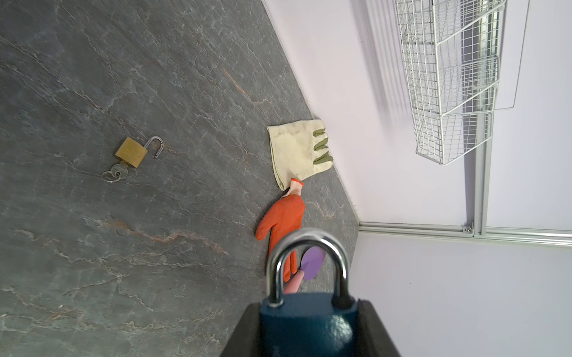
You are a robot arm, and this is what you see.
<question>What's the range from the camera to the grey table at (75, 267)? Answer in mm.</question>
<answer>Maybe 246mm.</answer>
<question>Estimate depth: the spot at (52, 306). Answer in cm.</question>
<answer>Approximately 23.2cm.</answer>
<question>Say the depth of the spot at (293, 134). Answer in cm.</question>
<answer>It's roughly 53.9cm from the lens.</answer>
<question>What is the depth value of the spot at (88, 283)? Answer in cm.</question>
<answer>I'd estimate 25.3cm.</answer>
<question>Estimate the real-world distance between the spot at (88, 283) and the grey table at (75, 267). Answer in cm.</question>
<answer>roughly 2.0cm</answer>
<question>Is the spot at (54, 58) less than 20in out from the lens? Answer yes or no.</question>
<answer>yes</answer>
